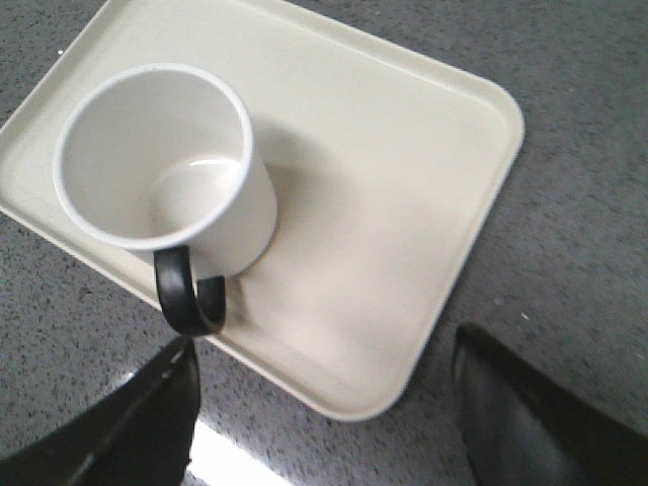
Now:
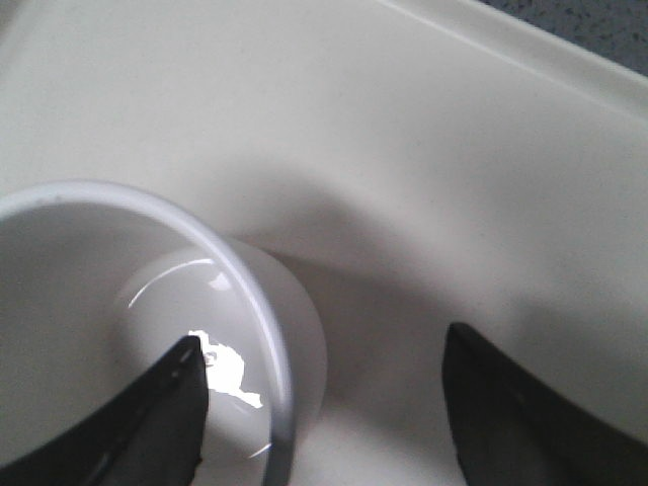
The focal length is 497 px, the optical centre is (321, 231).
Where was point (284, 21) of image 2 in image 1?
[259, 47]
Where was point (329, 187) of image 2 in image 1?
[282, 126]
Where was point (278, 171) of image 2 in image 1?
[254, 119]
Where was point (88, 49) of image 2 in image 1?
[148, 61]
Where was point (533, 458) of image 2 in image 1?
on the gripper
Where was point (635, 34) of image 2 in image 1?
[441, 52]
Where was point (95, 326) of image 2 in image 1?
[146, 195]
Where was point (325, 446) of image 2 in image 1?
[276, 257]
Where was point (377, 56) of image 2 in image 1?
[309, 63]
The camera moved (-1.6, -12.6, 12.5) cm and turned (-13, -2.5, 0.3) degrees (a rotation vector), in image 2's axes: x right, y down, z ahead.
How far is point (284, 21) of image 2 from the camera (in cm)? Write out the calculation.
Same point in image 1: (259, 47)
Lens distortion: small
With the camera's turn undone = (259, 47) rotated by (13, 2.5, -0.3) degrees = (273, -94)
Disparity in y = -94 − 21 = -115 px
Pixels from centre = -94 − 231 = -325 px
Depth = (focal length × move down − pixels from centre × move ahead) ÷ disparity = (497 × (-12.6) − (-325) × 12.5) ÷ (-115) = (-6262.2 − (-4062.5)) ÷ (-115) = -2199.7 ÷ (-115) = 19.1 cm
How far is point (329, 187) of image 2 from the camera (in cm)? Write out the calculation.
Same point in image 1: (282, 126)
Lens distortion: small
With the camera's turn undone = (282, 126) rotated by (13, 2.5, -0.3) degrees = (301, 1)
Disparity in y = 1 − 187 = -186 px
Pixels from centre = 1 − 231 = -230 px
Depth = (focal length × move down − pixels from centre × move ahead) ÷ disparity = (497 × (-12.6) − (-230) × 12.5) ÷ (-186) = (-6262.2 − (-2875)) ÷ (-186) = -3387.2 ÷ (-186) = 18.2 cm
